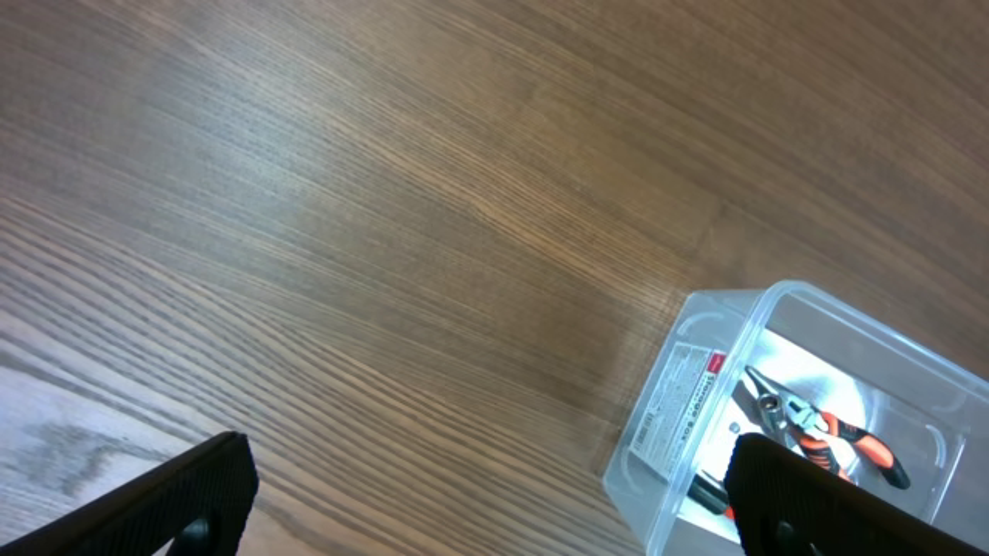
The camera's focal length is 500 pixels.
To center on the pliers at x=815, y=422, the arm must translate right.
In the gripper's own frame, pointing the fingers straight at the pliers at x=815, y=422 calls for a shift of 25.1 cm to the right and 20.0 cm down.
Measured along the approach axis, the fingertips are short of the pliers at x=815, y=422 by 23.2 cm.
